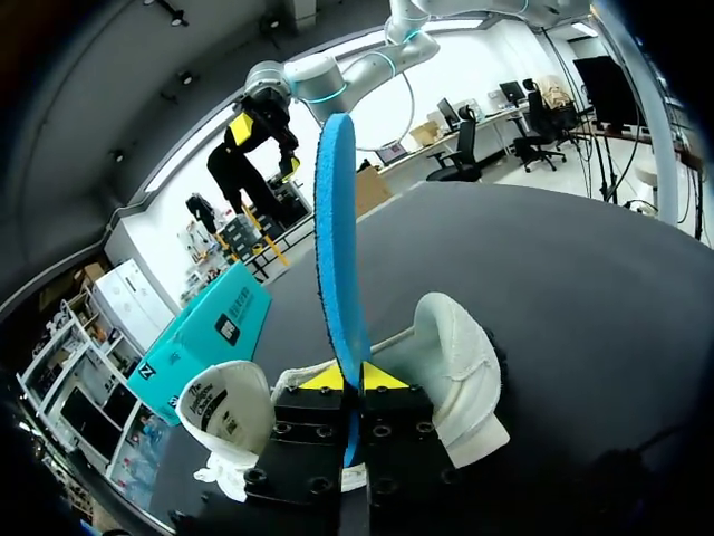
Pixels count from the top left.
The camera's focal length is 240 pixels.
Where along the depth axis is pixel [293, 255], counting from the camera, in m? Tell me briefly. Answer: Roughly 3.26 m.
Need depth of pixel [156, 318] from the camera. Measure in m. Answer in a sentence. Answer: It's roughly 2.23 m from the lens.
Let me know the depth of pixel [298, 230]. Measure in m. Answer in a sentence. Answer: The camera is 3.12 m from pixel [298, 230].
Estimate how far from the lens pixel [229, 233] is. Measure in m. Tell me briefly. Answer: Roughly 2.54 m from the viewpoint.
I need to know: is pixel [494, 153] over 2 m from the camera? Answer: yes
Please determine how far apart pixel [260, 158] and pixel [156, 318] are. Measure in m. Tell me briefly. Answer: Around 2.54 m.
